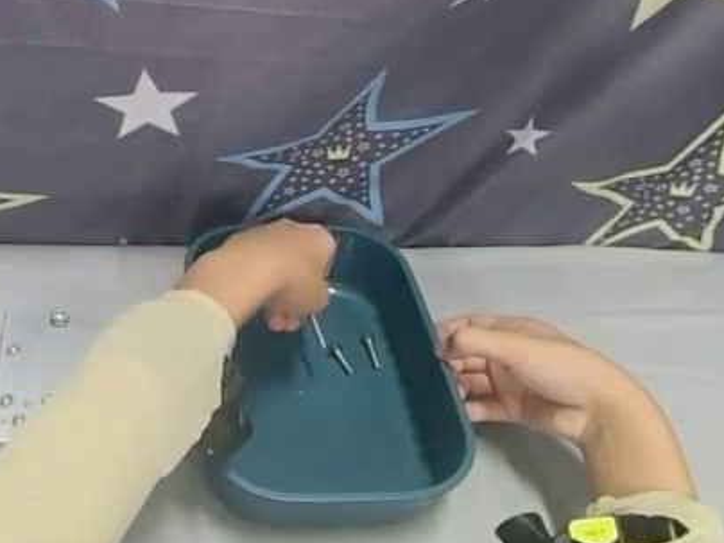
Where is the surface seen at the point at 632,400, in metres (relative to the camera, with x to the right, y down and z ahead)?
(0.146, 0.079, 0.546)

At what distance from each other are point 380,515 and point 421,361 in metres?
0.146

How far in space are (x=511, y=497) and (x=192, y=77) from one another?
362 mm

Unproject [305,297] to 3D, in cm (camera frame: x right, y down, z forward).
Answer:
(-3.5, 1.8, 54.3)

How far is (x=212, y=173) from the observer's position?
63.5cm

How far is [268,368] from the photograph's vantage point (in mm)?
642

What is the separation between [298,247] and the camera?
0.538 meters

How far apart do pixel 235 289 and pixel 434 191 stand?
305 millimetres

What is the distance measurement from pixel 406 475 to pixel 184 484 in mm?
142

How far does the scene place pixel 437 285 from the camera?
75.7 centimetres

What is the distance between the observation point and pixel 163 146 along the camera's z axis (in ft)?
1.919

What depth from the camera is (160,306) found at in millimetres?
425

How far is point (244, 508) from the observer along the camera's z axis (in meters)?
0.533

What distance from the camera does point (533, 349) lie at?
570 mm

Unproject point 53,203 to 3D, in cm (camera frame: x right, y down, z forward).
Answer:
(-23.2, -5.6, 63.1)

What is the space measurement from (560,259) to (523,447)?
199 mm

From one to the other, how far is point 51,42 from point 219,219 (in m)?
0.240

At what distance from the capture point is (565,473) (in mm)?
636
